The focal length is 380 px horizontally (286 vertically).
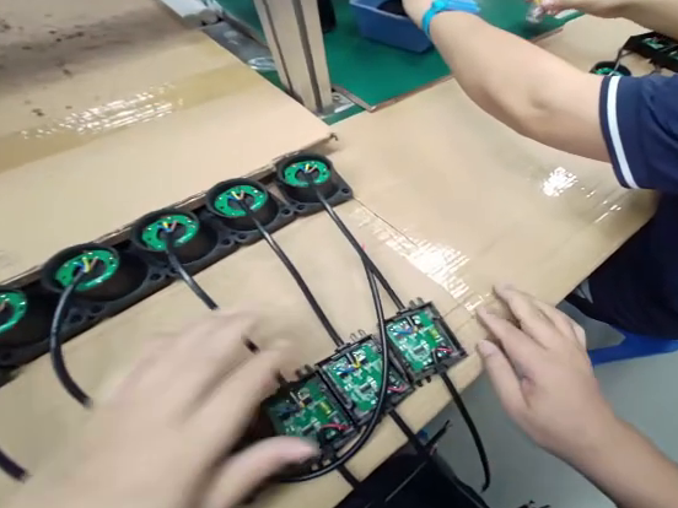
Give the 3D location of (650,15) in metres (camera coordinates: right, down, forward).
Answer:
(0.409, -0.419, 0.386)

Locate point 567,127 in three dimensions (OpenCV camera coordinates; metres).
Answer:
(0.186, -0.136, 0.270)

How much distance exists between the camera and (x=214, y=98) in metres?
0.425

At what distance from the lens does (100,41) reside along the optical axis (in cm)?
48.5

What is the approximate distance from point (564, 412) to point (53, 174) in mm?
499

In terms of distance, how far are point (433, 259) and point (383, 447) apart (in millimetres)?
201

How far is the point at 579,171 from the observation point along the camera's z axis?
1.331 ft

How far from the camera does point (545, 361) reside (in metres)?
0.283

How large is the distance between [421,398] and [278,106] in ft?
1.307

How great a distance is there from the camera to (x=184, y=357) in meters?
0.237

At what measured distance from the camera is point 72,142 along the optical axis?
0.415 metres

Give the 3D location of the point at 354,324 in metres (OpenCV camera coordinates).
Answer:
(0.017, 0.081, 0.361)

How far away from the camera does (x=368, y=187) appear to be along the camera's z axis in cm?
41.2

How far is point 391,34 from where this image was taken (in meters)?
0.481

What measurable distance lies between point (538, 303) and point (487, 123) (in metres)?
0.300

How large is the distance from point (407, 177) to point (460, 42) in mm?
186

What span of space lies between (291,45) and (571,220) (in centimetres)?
37.4

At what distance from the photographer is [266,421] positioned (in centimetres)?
33.8
